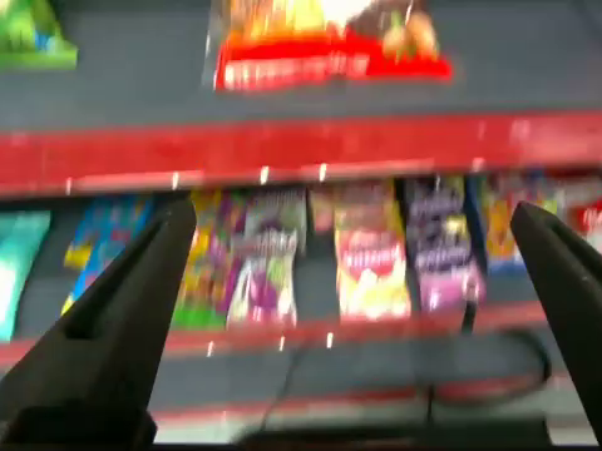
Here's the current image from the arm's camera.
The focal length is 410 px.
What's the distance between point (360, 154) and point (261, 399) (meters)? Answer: approx 0.803 m
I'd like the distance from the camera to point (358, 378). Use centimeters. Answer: Point (358, 378) sits about 96.4 cm away.
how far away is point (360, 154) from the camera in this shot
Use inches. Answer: Around 11.4 in.
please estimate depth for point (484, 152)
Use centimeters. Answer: Maybe 29.2 cm.
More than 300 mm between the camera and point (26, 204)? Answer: yep
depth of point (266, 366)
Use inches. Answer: Close to 38.2 in.
